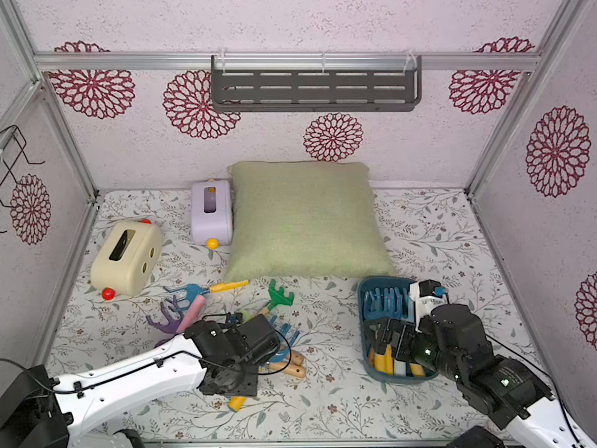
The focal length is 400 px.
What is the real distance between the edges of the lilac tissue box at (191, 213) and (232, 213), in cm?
10.8
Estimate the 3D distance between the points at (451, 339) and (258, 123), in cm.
75.6
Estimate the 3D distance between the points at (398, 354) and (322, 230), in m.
0.380
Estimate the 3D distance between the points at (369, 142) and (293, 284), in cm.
47.7
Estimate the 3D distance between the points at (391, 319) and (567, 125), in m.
0.638
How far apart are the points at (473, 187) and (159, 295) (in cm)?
99.2
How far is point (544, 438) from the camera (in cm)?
49.0
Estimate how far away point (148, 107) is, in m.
1.066
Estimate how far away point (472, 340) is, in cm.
57.4
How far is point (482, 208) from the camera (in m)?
1.259
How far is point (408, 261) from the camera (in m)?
1.084
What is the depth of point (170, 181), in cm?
124.7
